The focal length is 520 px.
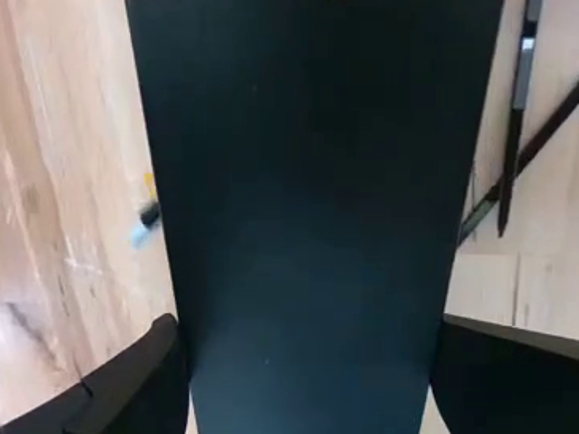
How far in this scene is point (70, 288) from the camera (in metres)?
0.190

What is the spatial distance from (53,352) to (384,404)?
15.5 cm

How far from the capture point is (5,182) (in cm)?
17.9

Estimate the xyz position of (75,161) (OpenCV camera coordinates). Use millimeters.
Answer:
(-72, -19, 171)

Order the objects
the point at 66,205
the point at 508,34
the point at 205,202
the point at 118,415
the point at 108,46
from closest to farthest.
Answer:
the point at 118,415
the point at 205,202
the point at 508,34
the point at 108,46
the point at 66,205

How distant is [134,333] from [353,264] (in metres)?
0.131

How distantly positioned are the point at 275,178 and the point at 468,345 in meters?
0.045

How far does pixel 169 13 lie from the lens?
7.1cm

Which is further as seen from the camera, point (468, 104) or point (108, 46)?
point (108, 46)

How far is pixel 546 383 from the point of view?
0.075 m

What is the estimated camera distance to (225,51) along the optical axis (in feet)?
0.241

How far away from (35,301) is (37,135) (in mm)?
68

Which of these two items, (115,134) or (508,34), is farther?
(115,134)

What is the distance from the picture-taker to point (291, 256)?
8.7 centimetres

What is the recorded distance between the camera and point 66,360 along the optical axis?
20.3 cm

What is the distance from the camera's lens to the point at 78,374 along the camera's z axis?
0.205 m

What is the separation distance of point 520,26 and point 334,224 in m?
0.085

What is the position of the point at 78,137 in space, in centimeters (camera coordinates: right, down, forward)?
(-7.0, -2.6, 16.7)

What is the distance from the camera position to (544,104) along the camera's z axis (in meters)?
0.139

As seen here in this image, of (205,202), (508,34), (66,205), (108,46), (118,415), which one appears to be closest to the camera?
(118,415)

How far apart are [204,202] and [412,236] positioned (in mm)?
34

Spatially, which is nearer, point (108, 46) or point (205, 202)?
point (205, 202)

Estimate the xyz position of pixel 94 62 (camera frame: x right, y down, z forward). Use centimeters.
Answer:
(-6.0, -4.7, 15.8)
